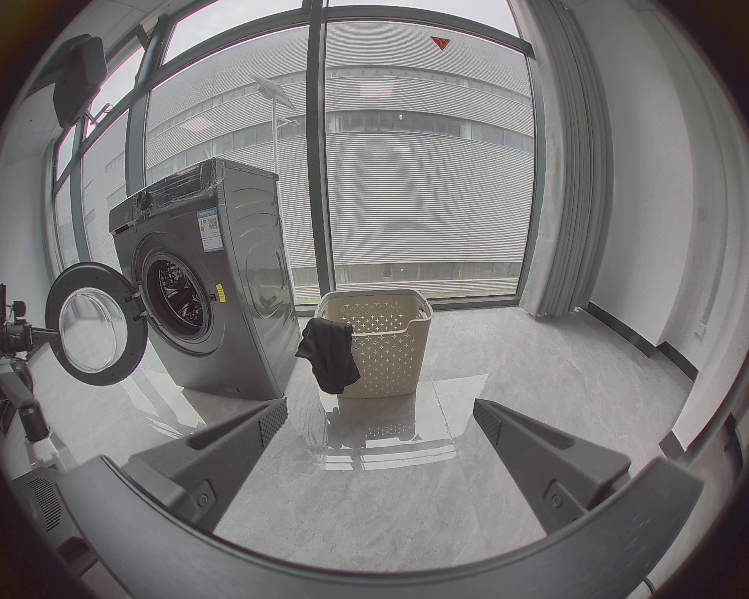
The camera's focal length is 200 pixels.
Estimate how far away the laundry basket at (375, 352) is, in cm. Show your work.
Real size ≈ 41.7 cm
Edge pixels: (373, 290), (377, 397)
Apparent size = √((377 - 373)² + (397 - 290)²) = 107 px
Depth = focal length × real size / apparent size = 200 × 41.7 / 107 = 77.9 cm
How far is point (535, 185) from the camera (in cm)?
109.6
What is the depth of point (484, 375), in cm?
81.6
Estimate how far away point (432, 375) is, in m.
0.848
